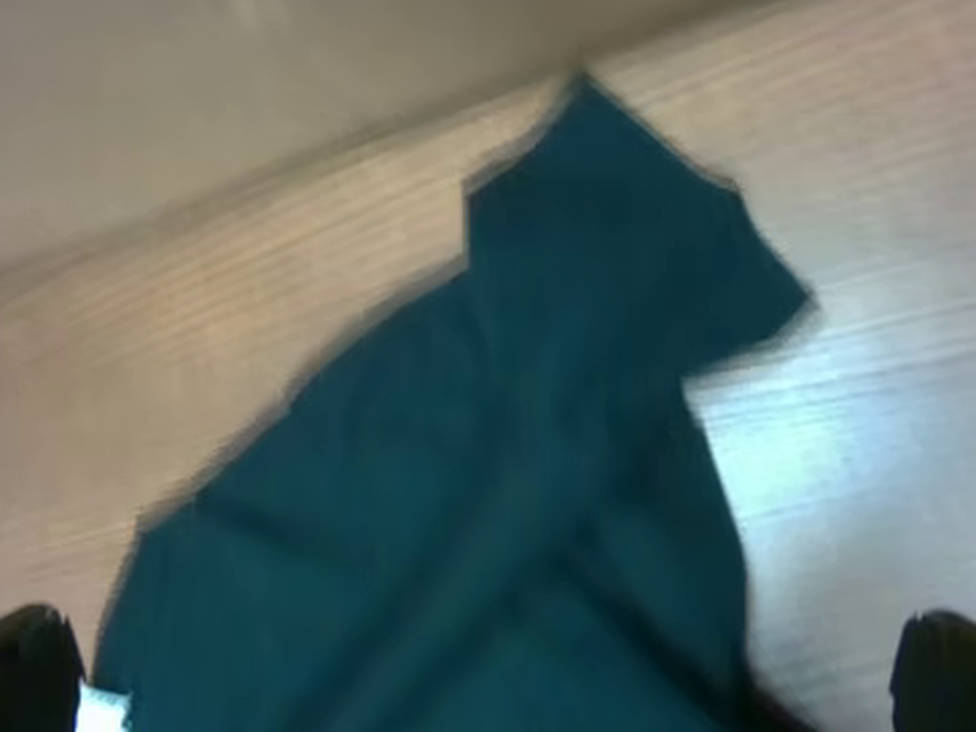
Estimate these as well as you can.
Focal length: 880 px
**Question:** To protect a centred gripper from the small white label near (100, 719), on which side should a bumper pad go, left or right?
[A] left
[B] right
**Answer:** A

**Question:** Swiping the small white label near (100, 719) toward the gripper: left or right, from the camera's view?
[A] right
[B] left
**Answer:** A

